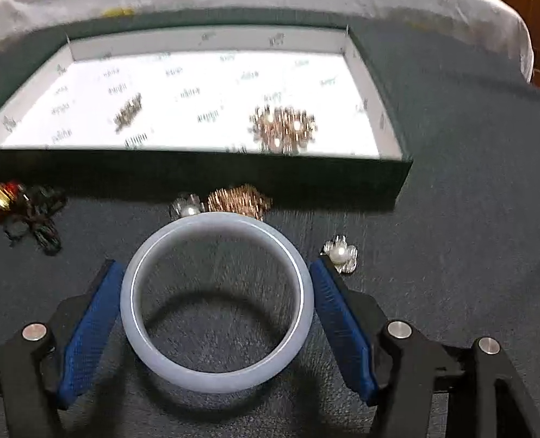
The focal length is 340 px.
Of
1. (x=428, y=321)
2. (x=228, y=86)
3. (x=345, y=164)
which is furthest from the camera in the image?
(x=228, y=86)

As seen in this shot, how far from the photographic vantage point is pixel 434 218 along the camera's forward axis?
19.4cm

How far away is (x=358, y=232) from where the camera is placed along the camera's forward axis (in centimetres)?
18.6

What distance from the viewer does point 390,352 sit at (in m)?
0.079

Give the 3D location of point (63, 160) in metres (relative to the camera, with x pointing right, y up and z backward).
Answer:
(-0.128, 0.035, -0.178)

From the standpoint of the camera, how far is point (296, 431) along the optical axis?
4.79 inches

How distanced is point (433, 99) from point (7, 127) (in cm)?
40.7

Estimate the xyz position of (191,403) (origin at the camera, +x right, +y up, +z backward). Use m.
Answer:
(-0.030, -0.081, -0.127)

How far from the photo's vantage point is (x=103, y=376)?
0.422 feet

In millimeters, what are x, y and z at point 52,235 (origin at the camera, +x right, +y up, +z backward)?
(-125, -13, -165)

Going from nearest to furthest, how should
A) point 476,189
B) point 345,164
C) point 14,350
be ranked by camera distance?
1. point 14,350
2. point 345,164
3. point 476,189

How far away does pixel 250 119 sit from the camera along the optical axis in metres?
0.244

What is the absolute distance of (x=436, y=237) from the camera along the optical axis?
0.185 m

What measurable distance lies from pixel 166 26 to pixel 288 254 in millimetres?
304

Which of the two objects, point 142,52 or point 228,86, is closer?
point 228,86

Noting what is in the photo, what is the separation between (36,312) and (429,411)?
0.180 metres

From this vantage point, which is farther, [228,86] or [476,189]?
[228,86]

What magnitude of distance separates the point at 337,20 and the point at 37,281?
1.684 ft

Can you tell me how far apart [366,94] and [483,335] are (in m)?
0.199

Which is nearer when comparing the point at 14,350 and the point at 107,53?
the point at 14,350

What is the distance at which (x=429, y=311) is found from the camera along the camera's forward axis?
157 millimetres

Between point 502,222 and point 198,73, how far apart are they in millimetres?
289

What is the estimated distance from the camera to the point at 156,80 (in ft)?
0.930
